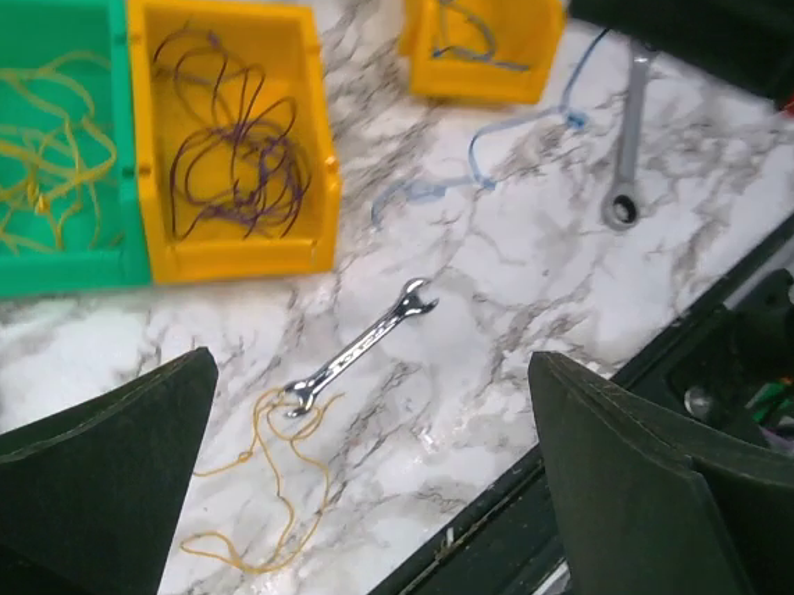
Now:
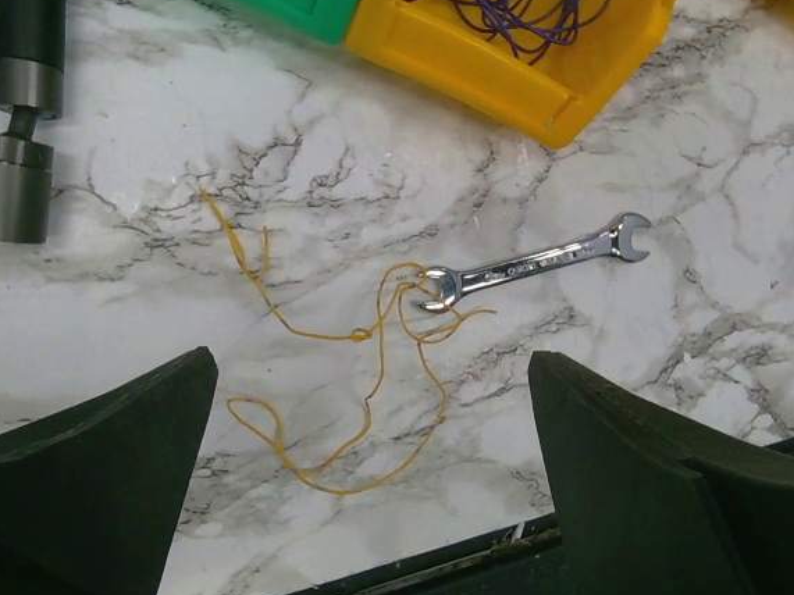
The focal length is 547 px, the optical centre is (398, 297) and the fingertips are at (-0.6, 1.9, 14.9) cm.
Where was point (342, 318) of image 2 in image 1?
[239, 450]
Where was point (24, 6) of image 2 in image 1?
out of view
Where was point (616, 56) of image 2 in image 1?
[322, 209]
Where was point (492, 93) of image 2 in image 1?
[263, 264]
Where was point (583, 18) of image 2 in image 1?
[303, 186]
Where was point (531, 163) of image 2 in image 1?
[324, 283]
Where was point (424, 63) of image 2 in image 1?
[210, 270]
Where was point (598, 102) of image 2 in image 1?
[330, 236]
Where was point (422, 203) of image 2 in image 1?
[260, 347]
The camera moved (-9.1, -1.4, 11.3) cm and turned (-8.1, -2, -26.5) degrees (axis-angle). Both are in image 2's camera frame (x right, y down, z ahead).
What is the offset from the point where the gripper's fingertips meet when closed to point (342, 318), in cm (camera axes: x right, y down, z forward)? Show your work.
Same point in image 1: (239, 450)
Lens distortion: small
With the camera's turn undone = (239, 450) rotated by (8.1, 2, 26.5) degrees = (229, 292)
Disparity in x = 229 - 342 = -113 px
Pixels from centre = 229 - 398 = -169 px
Depth = (focal length * move right - pixels from centre * move ahead) / disparity = (547 * (-9.1) - (-169) * 11.3) / (-113) = (-4977.7 - (-1909.7)) / (-113) = -3068 / (-113) = 27.2 cm
Right of the camera = (x - centre x) * depth / focal length = (342 - 398) * 27.2 / 547 = -2.8 cm
Down from the camera = (y - centre y) * depth / focal length = (318 - 297) * 27.2 / 547 = 1.0 cm
Offset = (right, down, depth) - fingertips = (-2.8, 1.0, 27.2) - (-0.6, 1.9, 14.9) = (-2.2, -0.9, 12.3) cm
Between the fingers? no
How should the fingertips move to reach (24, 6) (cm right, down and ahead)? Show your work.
Same point in image 1: out of view, so can't triangulate
Depth by eye ≈ 20.8 cm
Right of the camera ≈ -14.4 cm
Down from the camera ≈ -11.2 cm
Offset = (right, down, depth) - fingertips = (-14.4, -11.2, 20.8) - (-0.6, 1.9, 14.9) = (-13.8, -13.1, 5.9) cm
Between the fingers? no
